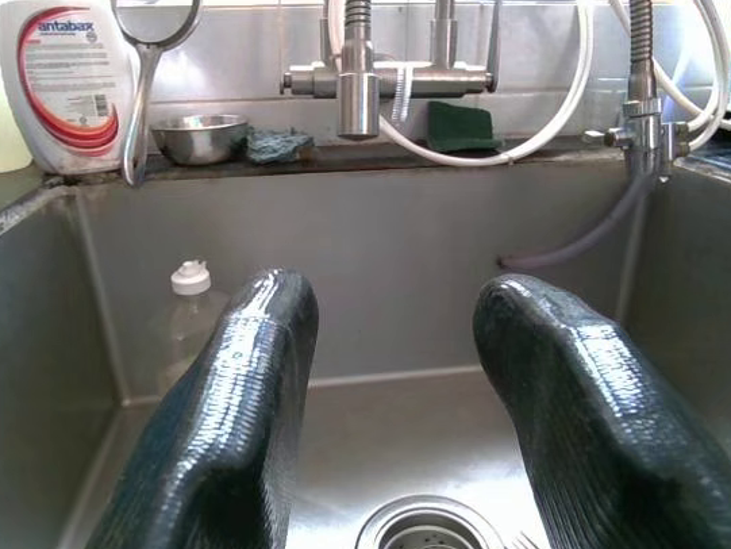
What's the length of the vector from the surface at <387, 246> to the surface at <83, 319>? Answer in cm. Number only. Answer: 26.5
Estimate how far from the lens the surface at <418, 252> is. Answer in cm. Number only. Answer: 50.8
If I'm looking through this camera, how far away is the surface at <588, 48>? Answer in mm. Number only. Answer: 493
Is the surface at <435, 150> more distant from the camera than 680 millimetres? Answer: no
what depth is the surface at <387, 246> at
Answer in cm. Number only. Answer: 50.1
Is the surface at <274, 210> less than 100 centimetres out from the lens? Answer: yes
